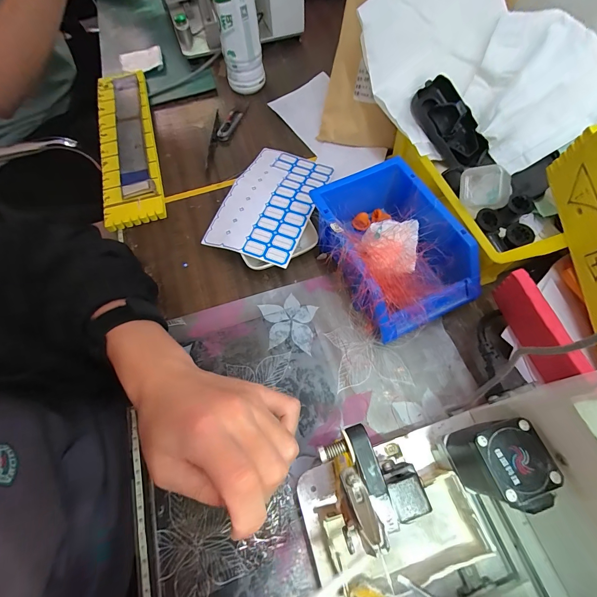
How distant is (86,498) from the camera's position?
37.0cm

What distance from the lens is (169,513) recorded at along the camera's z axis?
290 mm

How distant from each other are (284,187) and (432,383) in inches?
12.12

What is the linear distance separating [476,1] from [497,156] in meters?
0.181

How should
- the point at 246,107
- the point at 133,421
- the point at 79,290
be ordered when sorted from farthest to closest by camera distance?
1. the point at 246,107
2. the point at 133,421
3. the point at 79,290

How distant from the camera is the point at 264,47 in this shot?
0.587 m

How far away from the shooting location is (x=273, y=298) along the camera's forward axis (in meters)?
0.378

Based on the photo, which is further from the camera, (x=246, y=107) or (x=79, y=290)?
(x=246, y=107)

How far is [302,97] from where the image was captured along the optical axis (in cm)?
57.1

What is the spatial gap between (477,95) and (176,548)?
0.590 metres

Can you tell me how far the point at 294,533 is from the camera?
0.281m

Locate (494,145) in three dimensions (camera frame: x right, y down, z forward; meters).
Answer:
(0.239, -0.186, 0.371)

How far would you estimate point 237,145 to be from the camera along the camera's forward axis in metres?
0.509

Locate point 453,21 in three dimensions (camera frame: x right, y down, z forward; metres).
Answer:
(0.187, -0.335, 0.362)

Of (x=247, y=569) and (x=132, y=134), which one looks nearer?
(x=247, y=569)

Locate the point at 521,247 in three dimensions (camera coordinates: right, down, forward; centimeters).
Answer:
(22.4, -5.2, 31.1)

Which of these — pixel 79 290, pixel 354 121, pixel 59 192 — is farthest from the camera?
pixel 59 192

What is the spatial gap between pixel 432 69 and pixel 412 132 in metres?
0.093

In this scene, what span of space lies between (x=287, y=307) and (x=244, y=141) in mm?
319

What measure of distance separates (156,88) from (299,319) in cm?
53.0

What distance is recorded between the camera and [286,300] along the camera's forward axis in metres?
0.377

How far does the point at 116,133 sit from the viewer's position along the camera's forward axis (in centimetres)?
48.8

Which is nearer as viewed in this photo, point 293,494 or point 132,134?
point 293,494
